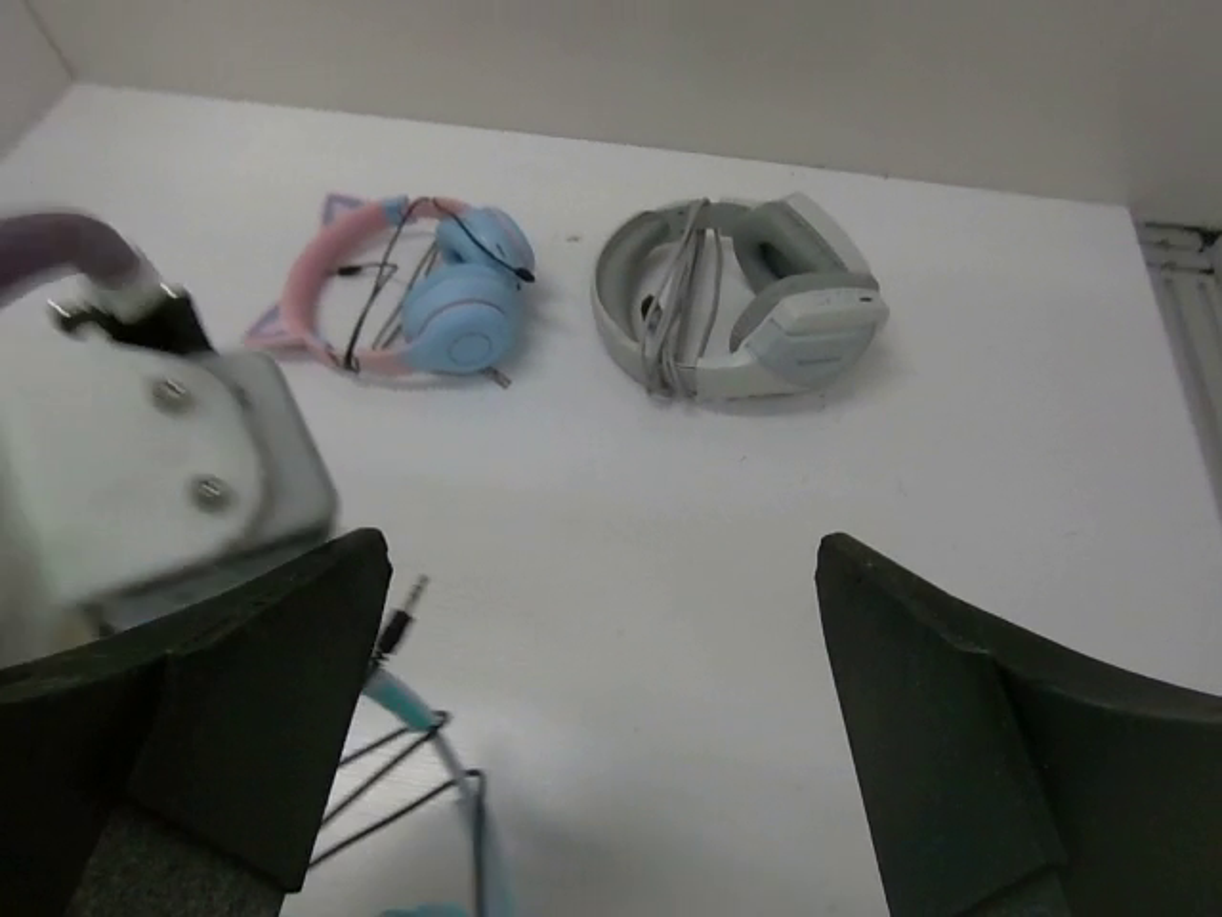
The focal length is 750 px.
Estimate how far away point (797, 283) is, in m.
0.527
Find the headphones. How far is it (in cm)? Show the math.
Position in the image: (816, 314)
Edges: (595, 308), (878, 288)
Apparent size = sqrt((878 - 595)^2 + (308 - 288)^2) = 284 px
Real size ≈ 21.2 cm
Depth = focal length * real size / apparent size = 750 * 21.2 / 284 = 56.0 cm
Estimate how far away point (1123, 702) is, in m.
0.067
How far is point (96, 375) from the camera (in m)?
0.121
